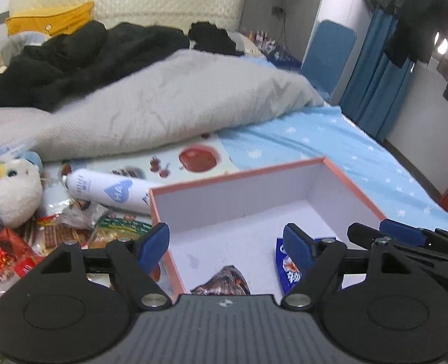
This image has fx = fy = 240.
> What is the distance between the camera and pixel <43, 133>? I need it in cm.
40.0 cm
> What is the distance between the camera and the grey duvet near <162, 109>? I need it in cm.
53.5 cm
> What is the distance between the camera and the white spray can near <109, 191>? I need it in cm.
37.6 cm
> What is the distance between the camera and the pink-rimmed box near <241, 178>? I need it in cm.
37.2 cm
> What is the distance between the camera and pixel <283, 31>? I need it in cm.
173.3 cm
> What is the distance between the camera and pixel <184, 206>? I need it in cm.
36.0 cm
